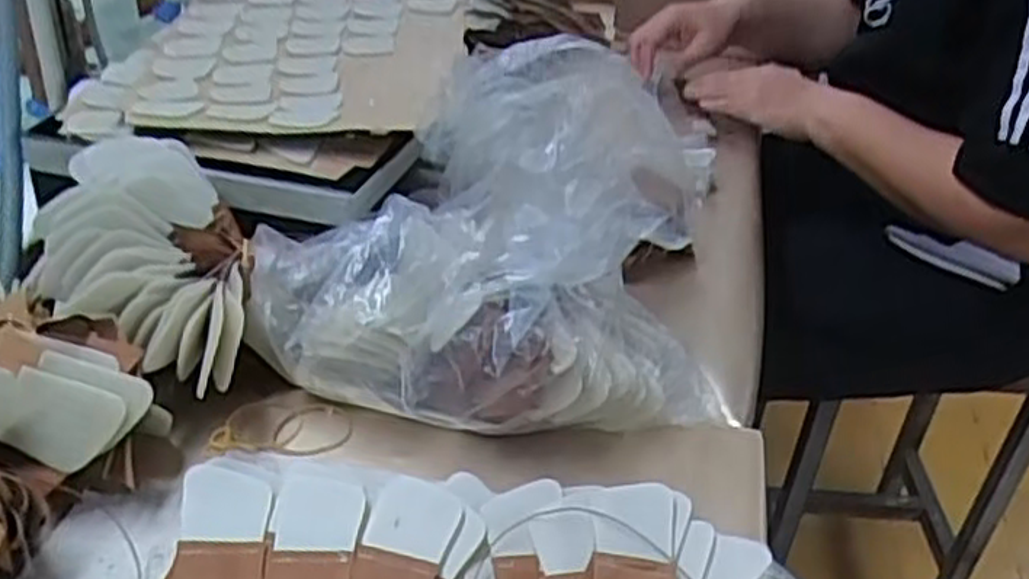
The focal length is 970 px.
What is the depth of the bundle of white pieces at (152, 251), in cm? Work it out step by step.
Endpoints: (145, 137), (145, 374)
Actual size: about 14.8 cm
Size in the image = 374 - 137 = 237 px
Distance from the camera = focal length * actual size / size in the image = 970 * 14.8 / 237 = 60.6 cm
